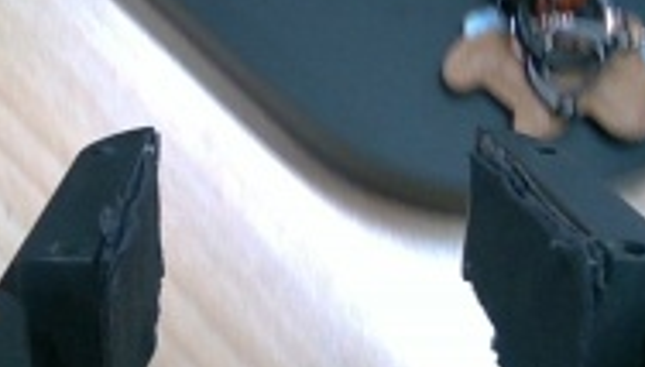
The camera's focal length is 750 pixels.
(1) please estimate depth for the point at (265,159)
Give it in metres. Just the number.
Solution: 0.212
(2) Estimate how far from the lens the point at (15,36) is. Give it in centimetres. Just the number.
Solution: 22.8
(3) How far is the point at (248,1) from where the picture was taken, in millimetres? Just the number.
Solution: 227
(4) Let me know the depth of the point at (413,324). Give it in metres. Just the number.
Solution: 0.197
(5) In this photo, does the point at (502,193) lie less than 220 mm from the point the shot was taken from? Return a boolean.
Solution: true
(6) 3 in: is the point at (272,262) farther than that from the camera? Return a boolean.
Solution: true
